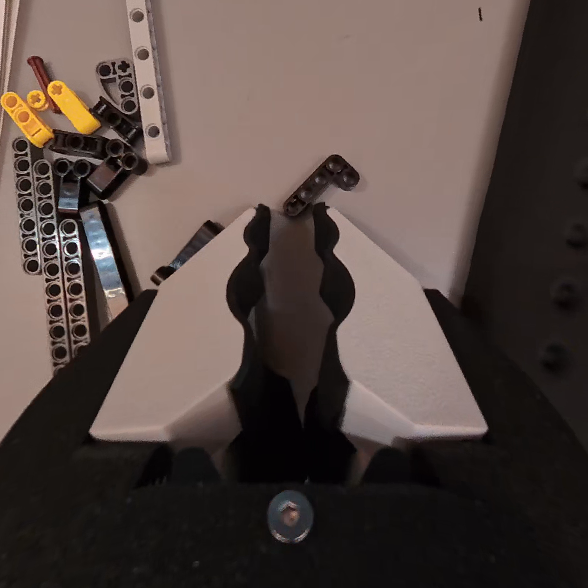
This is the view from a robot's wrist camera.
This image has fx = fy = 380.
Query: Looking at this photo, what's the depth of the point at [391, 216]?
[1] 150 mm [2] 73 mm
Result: 1
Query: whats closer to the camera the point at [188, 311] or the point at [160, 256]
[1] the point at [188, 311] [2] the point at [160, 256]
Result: 1
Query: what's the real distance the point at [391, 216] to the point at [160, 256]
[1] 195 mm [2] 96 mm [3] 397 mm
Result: 2
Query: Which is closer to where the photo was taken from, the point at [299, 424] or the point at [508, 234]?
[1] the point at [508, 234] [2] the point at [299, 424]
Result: 1
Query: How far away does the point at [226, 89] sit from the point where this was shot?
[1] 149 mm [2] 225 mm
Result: 1
